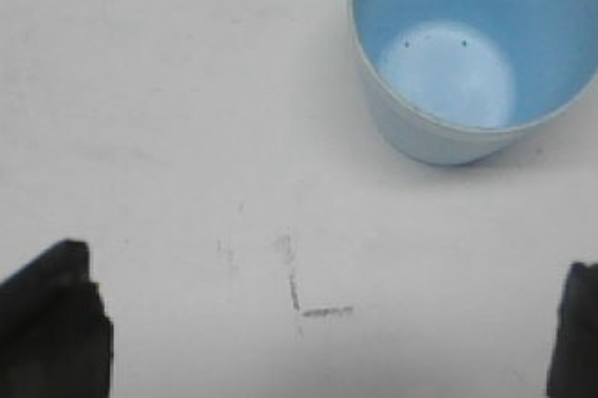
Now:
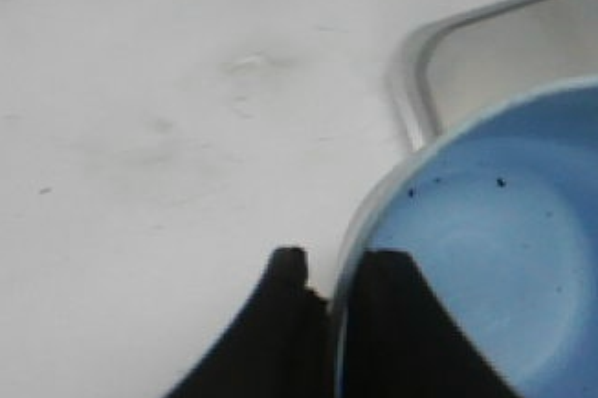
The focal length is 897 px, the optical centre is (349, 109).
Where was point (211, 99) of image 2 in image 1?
out of view
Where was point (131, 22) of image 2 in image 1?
out of view
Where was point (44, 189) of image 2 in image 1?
out of view
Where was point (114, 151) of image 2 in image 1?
out of view
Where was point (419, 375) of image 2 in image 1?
on the gripper
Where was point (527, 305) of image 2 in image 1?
out of view
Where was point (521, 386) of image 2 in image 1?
out of view
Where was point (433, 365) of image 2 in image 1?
on the gripper
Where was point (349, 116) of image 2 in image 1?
out of view
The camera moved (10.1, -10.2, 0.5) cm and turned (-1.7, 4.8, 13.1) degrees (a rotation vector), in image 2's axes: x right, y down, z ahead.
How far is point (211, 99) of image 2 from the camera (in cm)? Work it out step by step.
In image 1: out of view, so can't triangulate
Estimated depth: about 35.5 cm
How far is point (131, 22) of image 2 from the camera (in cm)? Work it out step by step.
In image 1: out of view, so can't triangulate
Estimated depth: about 36.2 cm
